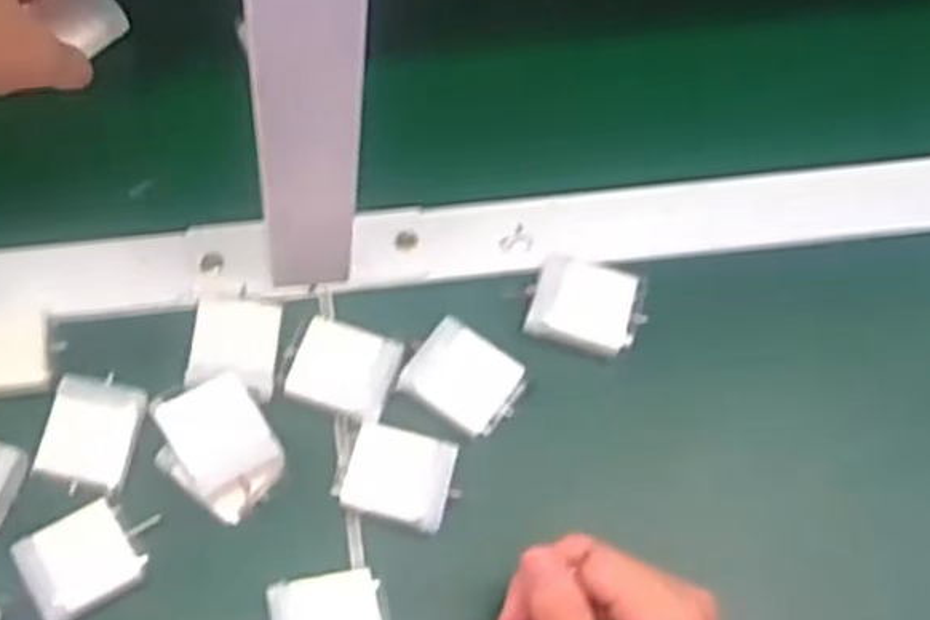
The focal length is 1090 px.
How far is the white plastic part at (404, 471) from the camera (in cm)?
49.2
